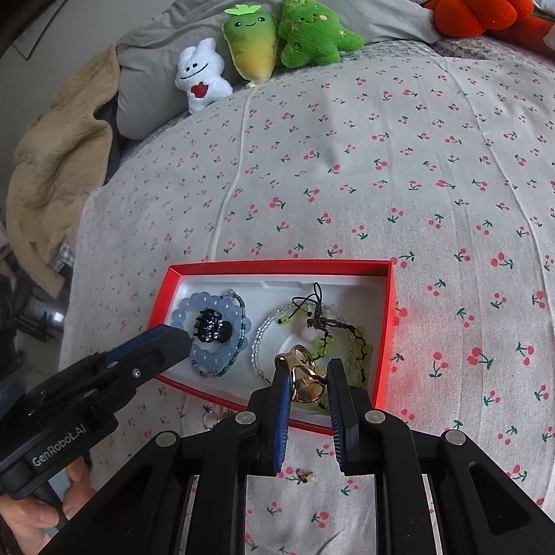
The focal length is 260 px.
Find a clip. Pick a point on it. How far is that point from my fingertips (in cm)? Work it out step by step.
Where the fingertips would meet: at (312, 373), depth ~ 12.9 cm
Clip: at (211, 326), depth ~ 16.7 cm
Ahead = object depth - fingertip depth = 16.7 - 12.9 = 3.8 cm
Right of the fingertips ~ -6.7 cm
Down from the fingertips ~ -1.9 cm
Distance = sqrt(ahead**2 + right**2 + down**2) = sqrt(3.8**2 + (-6.7)**2 + (-1.9)**2) = 7.9 cm
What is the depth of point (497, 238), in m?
0.160
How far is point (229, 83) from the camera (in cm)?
39.5
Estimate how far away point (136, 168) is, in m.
0.375
